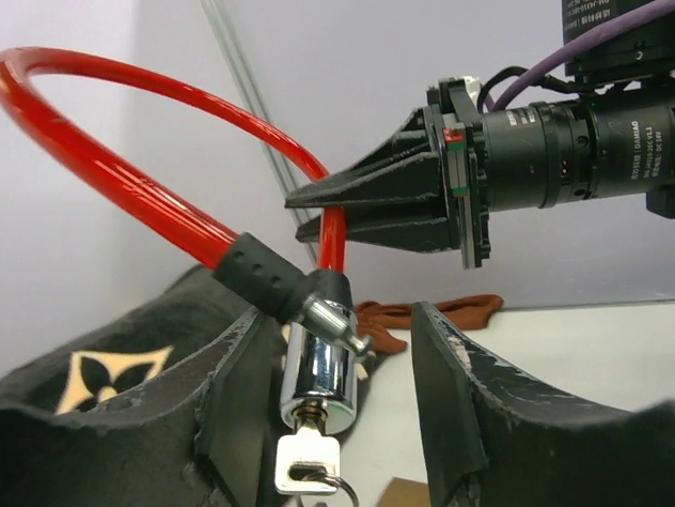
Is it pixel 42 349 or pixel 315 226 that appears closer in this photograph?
pixel 315 226

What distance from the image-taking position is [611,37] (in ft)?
0.709

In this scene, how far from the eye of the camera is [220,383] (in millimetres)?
86

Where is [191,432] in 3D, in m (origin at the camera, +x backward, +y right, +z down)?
(-0.069, -0.022, 0.027)

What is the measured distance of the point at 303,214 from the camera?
0.957 metres

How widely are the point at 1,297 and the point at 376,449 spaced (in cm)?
50.3

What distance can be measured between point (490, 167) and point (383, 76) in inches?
23.18

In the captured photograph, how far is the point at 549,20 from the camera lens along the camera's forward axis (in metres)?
0.617

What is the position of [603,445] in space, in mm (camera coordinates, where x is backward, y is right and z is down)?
(-43, 25, 18)

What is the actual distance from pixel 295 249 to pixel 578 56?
30.61 inches

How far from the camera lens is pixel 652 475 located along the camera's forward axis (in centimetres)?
3.7

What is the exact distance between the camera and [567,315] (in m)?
0.673

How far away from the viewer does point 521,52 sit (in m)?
0.650

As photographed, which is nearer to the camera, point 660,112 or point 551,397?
point 551,397

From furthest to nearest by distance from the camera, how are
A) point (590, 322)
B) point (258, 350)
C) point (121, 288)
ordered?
1. point (121, 288)
2. point (590, 322)
3. point (258, 350)

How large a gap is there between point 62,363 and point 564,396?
0.553 m

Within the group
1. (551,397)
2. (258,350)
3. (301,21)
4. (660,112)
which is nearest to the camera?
(551,397)

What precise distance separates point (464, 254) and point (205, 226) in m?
0.159

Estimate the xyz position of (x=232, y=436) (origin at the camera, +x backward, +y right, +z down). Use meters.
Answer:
(-0.092, -0.021, 0.036)

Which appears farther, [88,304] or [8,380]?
[88,304]

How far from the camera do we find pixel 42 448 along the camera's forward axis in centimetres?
4.1

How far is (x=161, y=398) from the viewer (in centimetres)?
7.7

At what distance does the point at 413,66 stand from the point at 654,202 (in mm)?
560
